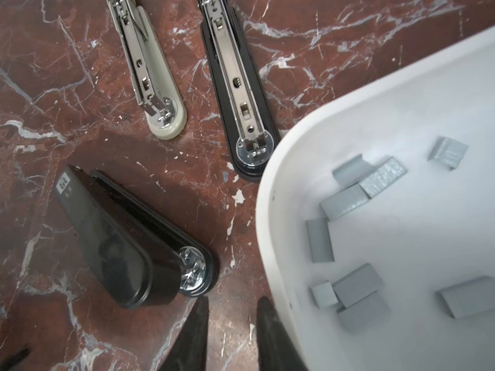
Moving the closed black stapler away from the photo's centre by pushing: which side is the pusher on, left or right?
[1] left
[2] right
2
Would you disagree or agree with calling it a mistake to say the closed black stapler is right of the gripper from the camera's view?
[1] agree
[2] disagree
1
